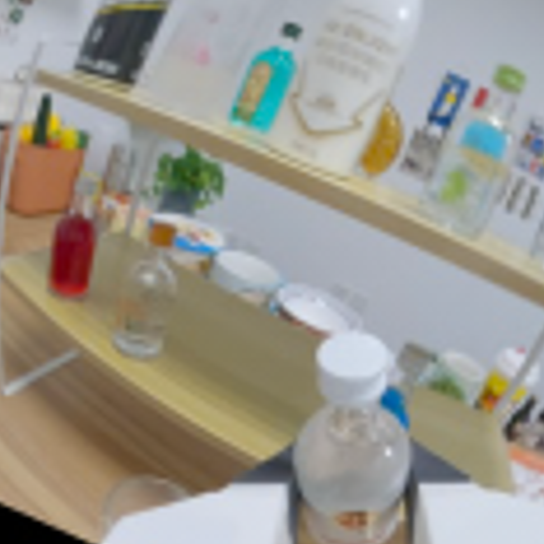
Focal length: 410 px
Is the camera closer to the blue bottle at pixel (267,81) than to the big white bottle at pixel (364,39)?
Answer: No
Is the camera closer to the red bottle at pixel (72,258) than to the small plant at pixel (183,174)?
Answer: Yes
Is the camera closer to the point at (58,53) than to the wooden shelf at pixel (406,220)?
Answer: No
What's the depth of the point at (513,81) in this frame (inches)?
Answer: It's roughly 6.6 in from the lens.
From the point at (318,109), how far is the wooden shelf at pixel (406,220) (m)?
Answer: Around 0.072 m.
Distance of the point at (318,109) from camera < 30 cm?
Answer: Yes
